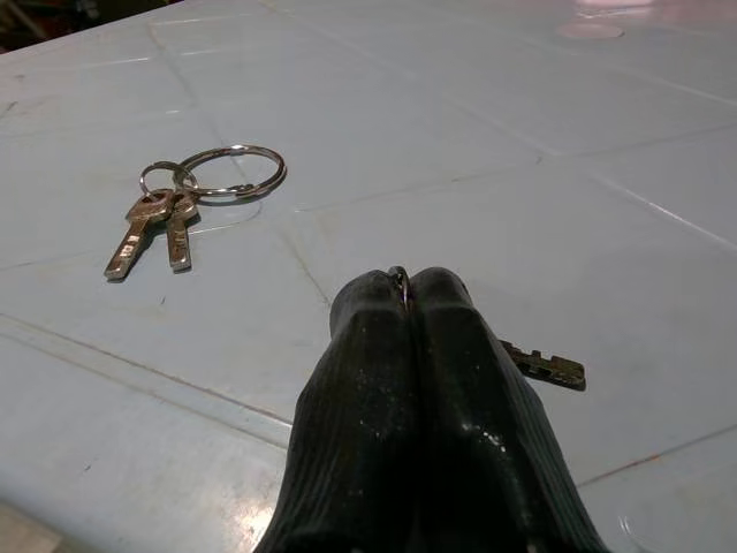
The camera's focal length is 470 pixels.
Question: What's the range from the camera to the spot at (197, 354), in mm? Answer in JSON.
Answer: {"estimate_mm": 110}

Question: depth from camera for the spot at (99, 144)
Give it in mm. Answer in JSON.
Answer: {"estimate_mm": 202}

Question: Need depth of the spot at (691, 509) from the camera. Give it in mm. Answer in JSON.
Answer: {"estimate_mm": 79}

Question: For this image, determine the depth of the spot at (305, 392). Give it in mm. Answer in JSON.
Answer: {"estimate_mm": 80}

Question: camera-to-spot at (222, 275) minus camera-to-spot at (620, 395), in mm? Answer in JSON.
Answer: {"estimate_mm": 34}

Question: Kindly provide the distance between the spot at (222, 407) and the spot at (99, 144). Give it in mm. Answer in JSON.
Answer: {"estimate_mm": 158}

